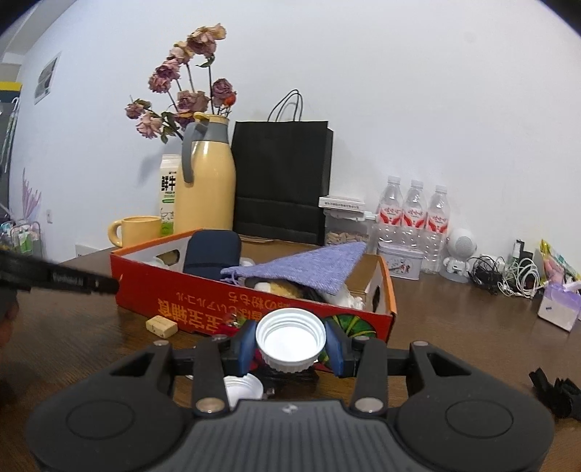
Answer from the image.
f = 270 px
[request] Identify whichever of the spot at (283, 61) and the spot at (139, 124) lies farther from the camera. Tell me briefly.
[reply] The farther one is the spot at (283, 61).
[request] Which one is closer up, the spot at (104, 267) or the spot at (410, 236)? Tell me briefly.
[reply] Looks like the spot at (104, 267).
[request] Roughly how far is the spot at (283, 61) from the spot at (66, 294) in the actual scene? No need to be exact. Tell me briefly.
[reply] approx 78 cm
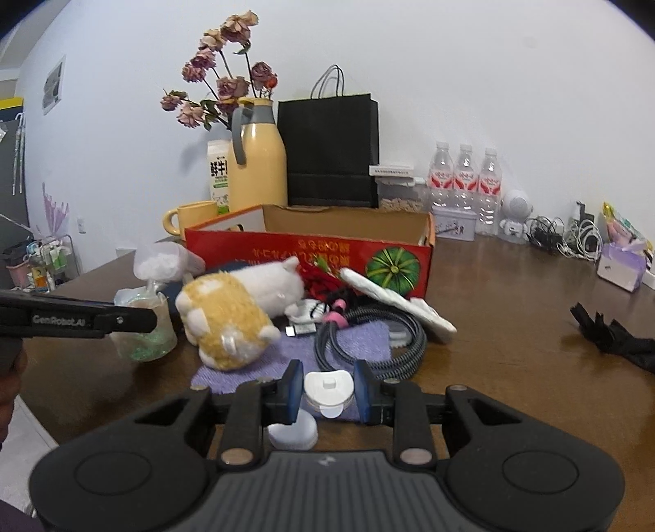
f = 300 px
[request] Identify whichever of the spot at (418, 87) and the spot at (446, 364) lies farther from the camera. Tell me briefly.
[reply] The farther one is the spot at (418, 87).
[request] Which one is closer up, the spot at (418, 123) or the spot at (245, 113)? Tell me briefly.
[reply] Looks like the spot at (245, 113).
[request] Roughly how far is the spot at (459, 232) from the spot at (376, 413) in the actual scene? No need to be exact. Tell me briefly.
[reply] approx 62 cm
